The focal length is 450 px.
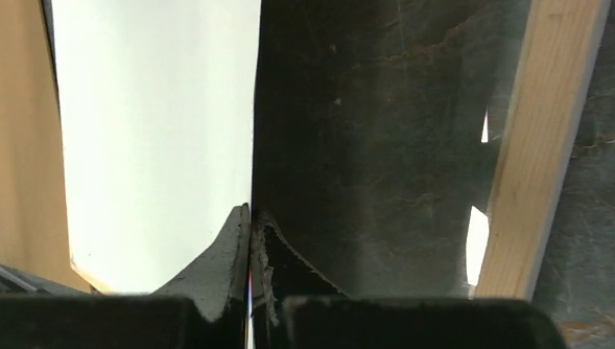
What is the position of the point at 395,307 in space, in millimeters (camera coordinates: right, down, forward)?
(6, 10, 35)

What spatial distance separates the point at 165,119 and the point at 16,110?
0.915 feet

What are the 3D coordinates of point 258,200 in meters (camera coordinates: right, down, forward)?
(-0.028, 0.014, 0.251)

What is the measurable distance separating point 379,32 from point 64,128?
0.276 m

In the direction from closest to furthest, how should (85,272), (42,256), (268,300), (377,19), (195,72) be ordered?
(268,300), (377,19), (195,72), (85,272), (42,256)

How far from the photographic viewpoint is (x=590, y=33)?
0.133 meters

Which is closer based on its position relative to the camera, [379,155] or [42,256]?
[379,155]

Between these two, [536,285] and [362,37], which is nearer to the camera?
[536,285]

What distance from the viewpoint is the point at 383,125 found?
198mm

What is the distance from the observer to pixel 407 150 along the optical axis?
194 mm

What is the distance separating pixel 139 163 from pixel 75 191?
0.367ft

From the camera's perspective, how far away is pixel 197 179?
25.5cm

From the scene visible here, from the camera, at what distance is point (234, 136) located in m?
0.231

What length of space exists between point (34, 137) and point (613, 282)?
17.90 inches

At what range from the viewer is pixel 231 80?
8.85 inches

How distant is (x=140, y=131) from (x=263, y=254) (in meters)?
0.214

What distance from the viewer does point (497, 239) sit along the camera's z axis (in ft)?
0.522

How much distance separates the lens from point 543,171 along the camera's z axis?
147 mm

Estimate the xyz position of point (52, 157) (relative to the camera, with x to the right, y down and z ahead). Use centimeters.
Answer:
(-24.0, -1.6, 39.9)

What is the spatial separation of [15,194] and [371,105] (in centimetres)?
46.0

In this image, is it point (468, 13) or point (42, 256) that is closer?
point (468, 13)

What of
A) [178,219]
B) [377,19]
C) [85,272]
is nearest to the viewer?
[377,19]

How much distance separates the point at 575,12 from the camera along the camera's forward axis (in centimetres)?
13.3
